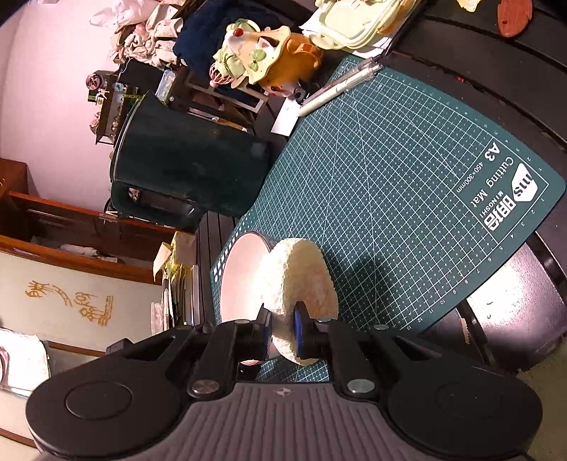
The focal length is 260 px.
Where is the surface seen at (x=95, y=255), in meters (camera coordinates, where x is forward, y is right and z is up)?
(2.396, -2.120, -0.082)

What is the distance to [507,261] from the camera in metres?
0.109

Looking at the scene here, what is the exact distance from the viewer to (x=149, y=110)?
0.295 metres

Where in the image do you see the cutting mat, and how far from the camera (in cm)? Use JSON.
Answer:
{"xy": [408, 195], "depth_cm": 17.7}

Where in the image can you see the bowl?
[241, 280]

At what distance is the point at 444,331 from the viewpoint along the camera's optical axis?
13.6cm

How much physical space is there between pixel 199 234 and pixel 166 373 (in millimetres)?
619

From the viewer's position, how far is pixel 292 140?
1.112ft

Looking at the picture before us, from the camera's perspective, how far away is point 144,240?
8.008 ft

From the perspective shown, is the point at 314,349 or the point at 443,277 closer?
the point at 314,349

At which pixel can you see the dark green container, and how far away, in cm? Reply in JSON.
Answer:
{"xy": [184, 170], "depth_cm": 34.6}

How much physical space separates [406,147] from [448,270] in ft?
0.334

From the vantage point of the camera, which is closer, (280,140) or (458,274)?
(458,274)

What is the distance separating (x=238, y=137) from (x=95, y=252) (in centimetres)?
289.6

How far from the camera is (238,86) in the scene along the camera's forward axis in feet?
3.301

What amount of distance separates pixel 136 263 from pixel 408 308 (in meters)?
3.003

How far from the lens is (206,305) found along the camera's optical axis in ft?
1.654

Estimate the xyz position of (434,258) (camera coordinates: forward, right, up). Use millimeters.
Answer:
(152, 97, -7)

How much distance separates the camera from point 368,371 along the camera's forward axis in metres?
0.061

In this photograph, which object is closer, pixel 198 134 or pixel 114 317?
pixel 198 134
